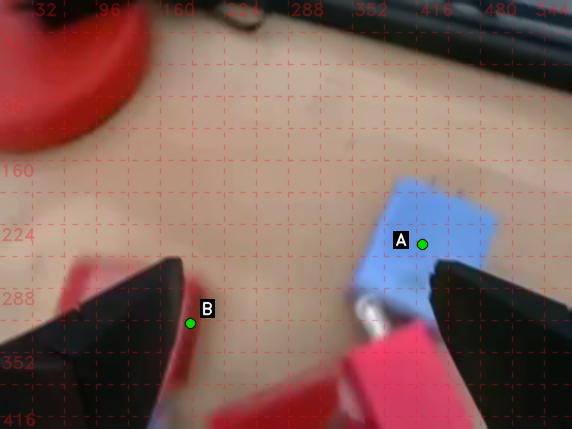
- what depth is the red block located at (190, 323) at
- approximately 18.2 cm
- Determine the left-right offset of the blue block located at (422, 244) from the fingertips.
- right by 5.3 cm
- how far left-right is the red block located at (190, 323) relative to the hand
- left by 4.4 cm
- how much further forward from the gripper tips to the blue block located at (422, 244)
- approximately 5.4 cm
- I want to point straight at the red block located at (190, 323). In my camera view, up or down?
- down
